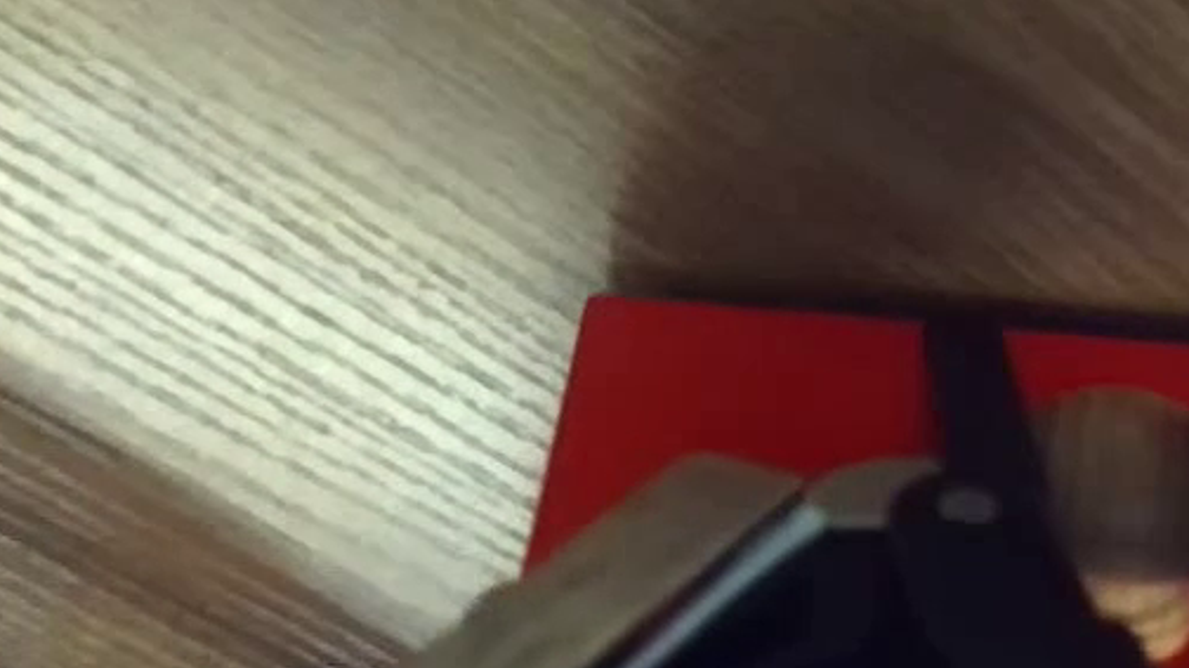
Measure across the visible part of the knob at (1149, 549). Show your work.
Physical size ≈ 2.5 cm
Edge pixels: (1127, 391), (1165, 657)
Size in pixels = sqrt((1165 - 1127)^2 + (657 - 391)^2) = 269 px
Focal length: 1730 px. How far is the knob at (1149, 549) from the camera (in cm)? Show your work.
Distance from the camera = focal length * physical size / size in pixels = 1730 * 2.5 / 269 = 16.1 cm
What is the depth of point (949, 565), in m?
0.118
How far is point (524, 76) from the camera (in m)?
0.205
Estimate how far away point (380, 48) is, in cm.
20.4
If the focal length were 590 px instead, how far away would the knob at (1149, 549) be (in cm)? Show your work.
Distance from the camera = focal length * physical size / size in pixels = 590 * 2.5 / 269 = 5.5 cm
